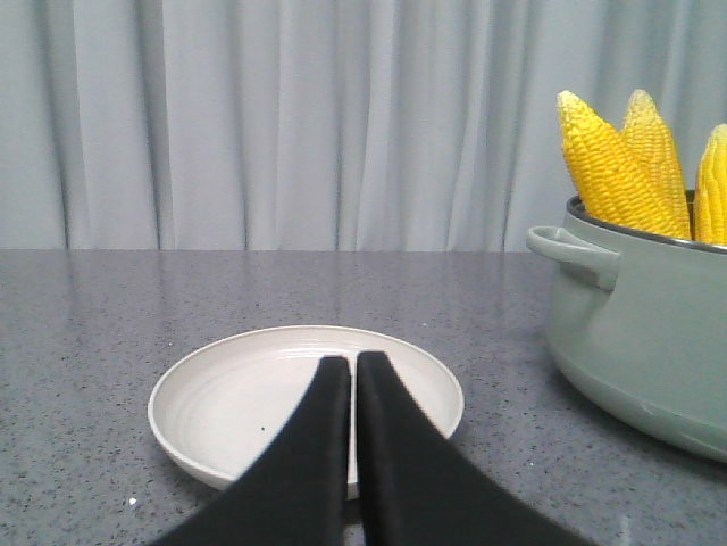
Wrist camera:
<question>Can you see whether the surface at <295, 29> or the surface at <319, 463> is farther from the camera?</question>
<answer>The surface at <295, 29></answer>
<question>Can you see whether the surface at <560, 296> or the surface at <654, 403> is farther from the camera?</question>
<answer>The surface at <560, 296></answer>
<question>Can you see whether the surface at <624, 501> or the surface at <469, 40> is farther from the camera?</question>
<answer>The surface at <469, 40></answer>
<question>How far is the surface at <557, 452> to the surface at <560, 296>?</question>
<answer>~105 mm</answer>
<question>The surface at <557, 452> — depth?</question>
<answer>~348 mm</answer>
